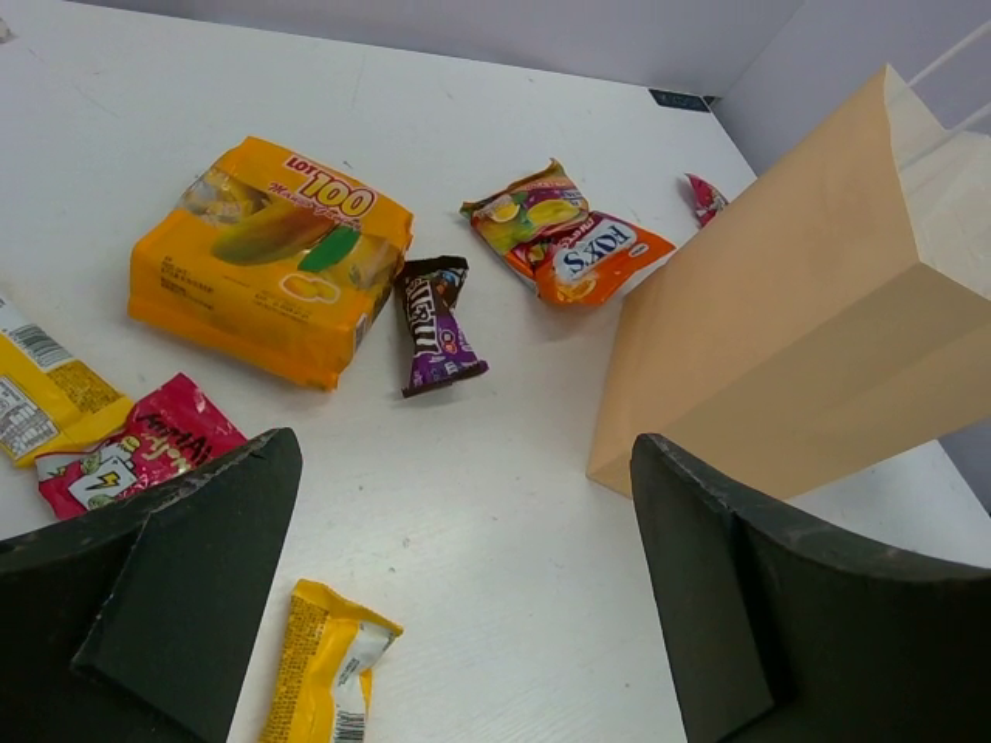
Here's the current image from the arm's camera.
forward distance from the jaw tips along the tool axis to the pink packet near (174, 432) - 116 mm
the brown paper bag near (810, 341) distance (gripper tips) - 249 mm
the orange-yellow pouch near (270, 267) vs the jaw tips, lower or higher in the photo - higher
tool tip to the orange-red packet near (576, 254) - 400 mm
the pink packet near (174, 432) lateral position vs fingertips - left: 177 mm
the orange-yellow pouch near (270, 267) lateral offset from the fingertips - left: 127 mm
